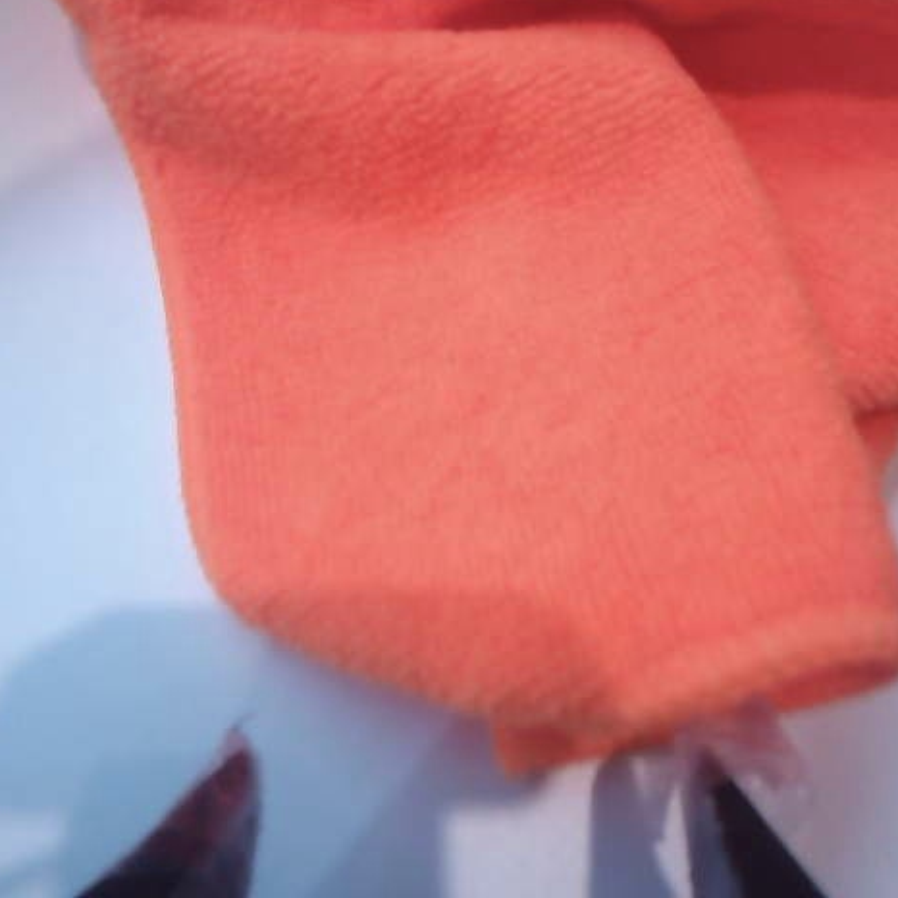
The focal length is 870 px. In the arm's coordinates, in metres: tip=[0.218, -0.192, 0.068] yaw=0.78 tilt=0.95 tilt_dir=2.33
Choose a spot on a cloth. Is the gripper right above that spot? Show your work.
Cloth: pixel (550, 266)
Where the gripper would land: (475, 805)
Error right in the picture ≈ 0.008 m
Error up in the picture ≈ 0.079 m
Picture right, in the arm's axes = (cos(yaw), sin(yaw)) = (cos(0.78), sin(0.78)) = (0.711, 0.703)
Picture up, in the arm's axes = (-sin(yaw), cos(yaw)) = (-0.703, 0.711)
Move = error right × picture right + error up × picture up = 0.008 × (0.711, 0.703) + 0.079 × (-0.703, 0.711) = (-0.050, 0.062) m
New position = tip + move = (0.218, -0.192) + (-0.050, 0.062) = (0.168, -0.130) m
Distance to move = √((-0.050)² + 0.062²) = 0.080 m
Lined up (within 0.02 m)? 0.080 ≥ 0.02, so no
